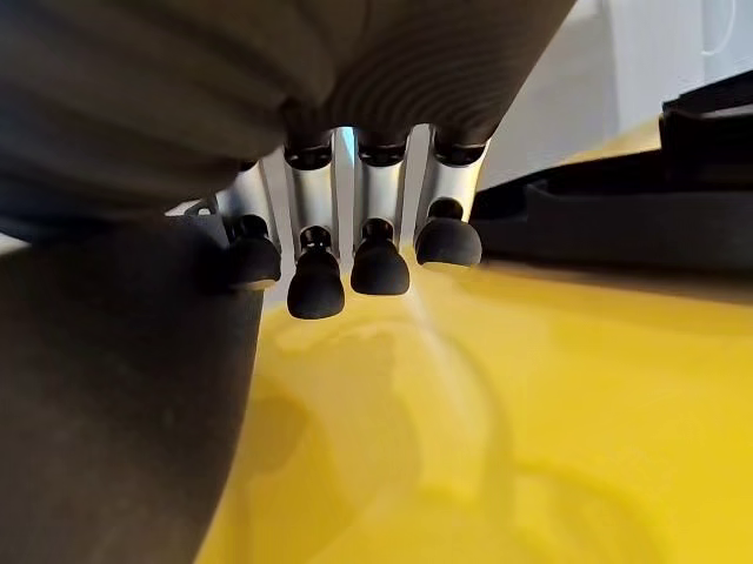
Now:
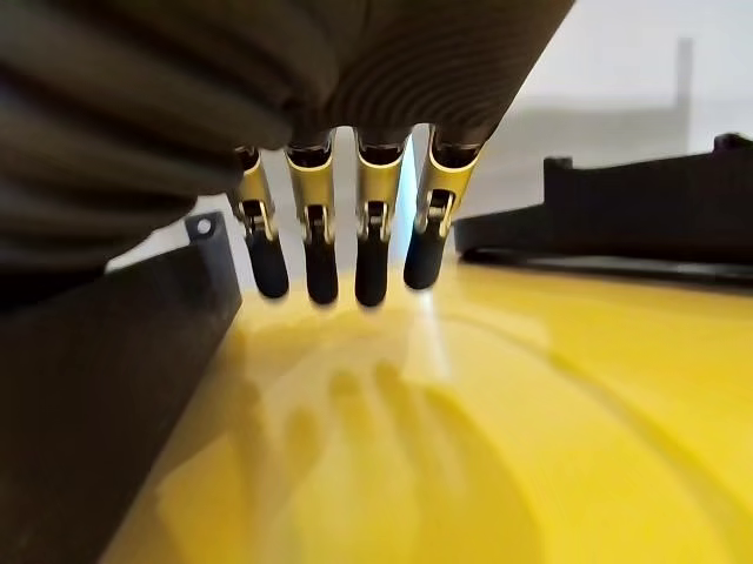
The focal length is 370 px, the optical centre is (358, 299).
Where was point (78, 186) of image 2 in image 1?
on the gripper
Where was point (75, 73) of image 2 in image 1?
on the gripper
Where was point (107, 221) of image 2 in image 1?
on the gripper
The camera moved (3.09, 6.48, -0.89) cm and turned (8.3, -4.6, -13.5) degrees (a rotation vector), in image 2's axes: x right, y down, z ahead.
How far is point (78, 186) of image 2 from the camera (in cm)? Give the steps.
Match in image 1: it moves with the camera, so can't triangulate
Depth by eye ≈ 5.5 cm
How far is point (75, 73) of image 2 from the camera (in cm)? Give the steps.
Match in image 1: it moves with the camera, so can't triangulate
Depth by eye ≈ 4.3 cm
